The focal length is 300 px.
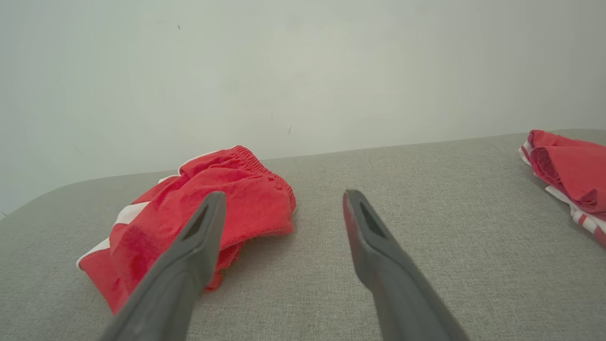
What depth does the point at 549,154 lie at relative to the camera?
11.55 inches

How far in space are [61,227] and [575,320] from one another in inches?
21.01

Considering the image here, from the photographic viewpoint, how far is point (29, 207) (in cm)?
45.8

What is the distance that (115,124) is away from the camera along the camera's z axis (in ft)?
2.380

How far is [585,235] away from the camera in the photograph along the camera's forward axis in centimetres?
24.3

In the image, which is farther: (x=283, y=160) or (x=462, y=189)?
(x=283, y=160)

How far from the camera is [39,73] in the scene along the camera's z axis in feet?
2.268

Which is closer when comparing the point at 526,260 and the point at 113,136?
the point at 526,260

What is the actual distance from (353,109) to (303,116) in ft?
0.350

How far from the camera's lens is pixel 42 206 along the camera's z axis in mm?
451

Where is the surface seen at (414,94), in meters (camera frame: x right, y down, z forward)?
(0.213, -0.145, 0.571)

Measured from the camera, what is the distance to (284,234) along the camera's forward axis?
0.298m

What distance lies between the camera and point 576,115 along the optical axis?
534 millimetres

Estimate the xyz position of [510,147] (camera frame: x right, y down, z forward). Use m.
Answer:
(0.274, -0.030, 0.395)

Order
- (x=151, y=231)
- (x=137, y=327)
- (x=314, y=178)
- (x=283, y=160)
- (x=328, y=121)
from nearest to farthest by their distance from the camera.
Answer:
(x=137, y=327), (x=151, y=231), (x=314, y=178), (x=283, y=160), (x=328, y=121)

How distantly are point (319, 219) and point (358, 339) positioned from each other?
0.127 meters

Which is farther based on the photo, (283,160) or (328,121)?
(328,121)

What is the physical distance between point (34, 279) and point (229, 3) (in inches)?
20.44

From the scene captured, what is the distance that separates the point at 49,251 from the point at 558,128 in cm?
82.8

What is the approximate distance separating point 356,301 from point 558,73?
55.8cm

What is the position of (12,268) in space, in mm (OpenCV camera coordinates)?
(-336, 114, 320)

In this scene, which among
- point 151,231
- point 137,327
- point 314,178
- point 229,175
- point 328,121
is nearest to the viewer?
point 137,327

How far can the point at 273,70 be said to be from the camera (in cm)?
59.5
